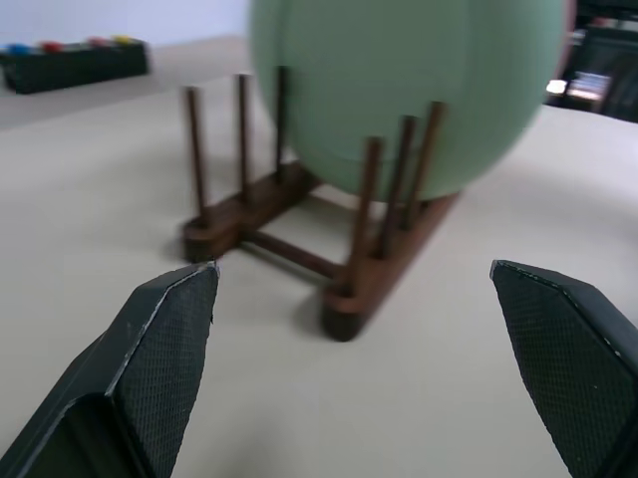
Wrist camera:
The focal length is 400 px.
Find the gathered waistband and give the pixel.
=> I can't spot any gathered waistband.
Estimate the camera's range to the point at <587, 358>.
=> 6.6 centimeters
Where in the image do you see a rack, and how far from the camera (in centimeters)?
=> <344, 289>, 18.8 centimeters
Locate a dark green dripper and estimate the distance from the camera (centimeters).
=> There isn't a dark green dripper in this view.
